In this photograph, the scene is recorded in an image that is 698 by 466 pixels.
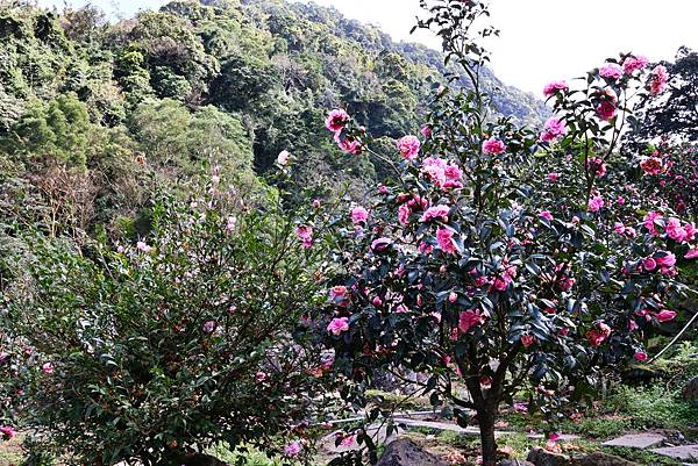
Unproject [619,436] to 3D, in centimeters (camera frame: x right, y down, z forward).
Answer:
(192, 144, 396)

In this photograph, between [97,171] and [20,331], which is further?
[97,171]

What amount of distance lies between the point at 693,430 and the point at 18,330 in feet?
13.8

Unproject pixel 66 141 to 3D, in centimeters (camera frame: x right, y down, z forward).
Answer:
(-754, -246, 1493)

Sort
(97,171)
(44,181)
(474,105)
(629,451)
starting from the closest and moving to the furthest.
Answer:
(474,105), (629,451), (44,181), (97,171)

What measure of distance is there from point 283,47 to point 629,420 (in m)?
34.4

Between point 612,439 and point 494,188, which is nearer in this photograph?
point 494,188

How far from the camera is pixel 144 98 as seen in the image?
20.8m

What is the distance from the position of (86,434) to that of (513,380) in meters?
1.91

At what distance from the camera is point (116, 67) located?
22453 mm

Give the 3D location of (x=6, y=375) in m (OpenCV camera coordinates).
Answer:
(-1.70, 0.71, 2.78)

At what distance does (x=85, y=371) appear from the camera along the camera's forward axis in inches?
90.6

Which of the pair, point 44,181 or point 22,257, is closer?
point 22,257

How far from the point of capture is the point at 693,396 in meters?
4.37

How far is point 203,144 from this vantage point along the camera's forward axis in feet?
58.6

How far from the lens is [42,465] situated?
2.59 meters

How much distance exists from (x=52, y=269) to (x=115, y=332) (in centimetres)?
42

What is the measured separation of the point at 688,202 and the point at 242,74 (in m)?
21.5

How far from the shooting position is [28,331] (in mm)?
2465

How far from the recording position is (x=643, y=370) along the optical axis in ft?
17.4

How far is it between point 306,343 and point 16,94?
18.0 metres

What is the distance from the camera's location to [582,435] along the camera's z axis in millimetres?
4125

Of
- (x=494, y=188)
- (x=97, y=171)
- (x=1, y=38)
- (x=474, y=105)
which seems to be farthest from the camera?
(x=1, y=38)
